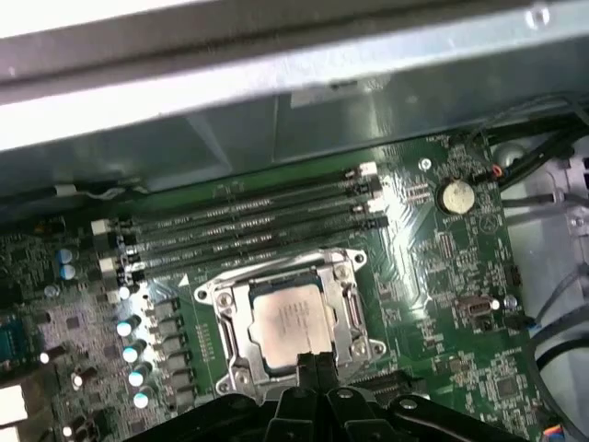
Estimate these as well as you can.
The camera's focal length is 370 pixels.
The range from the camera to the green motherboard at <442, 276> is 22 cm.
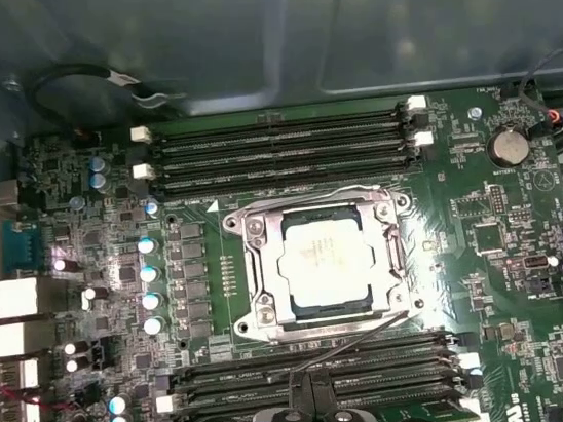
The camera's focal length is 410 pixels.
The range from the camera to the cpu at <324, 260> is 21 cm.
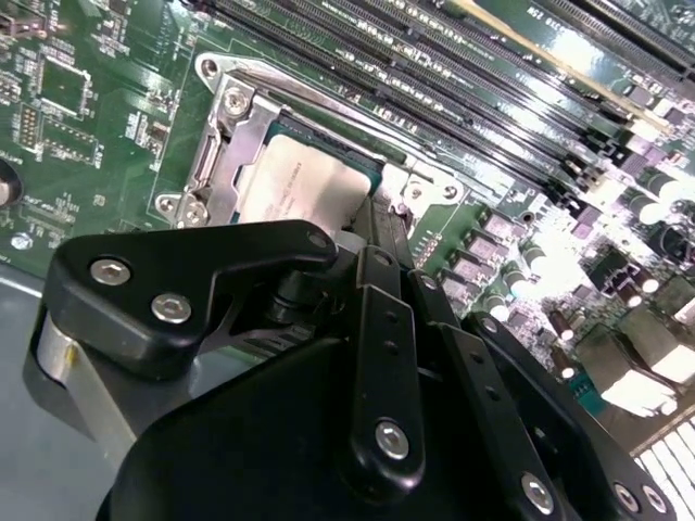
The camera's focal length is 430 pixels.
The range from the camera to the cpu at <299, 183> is 15 cm.
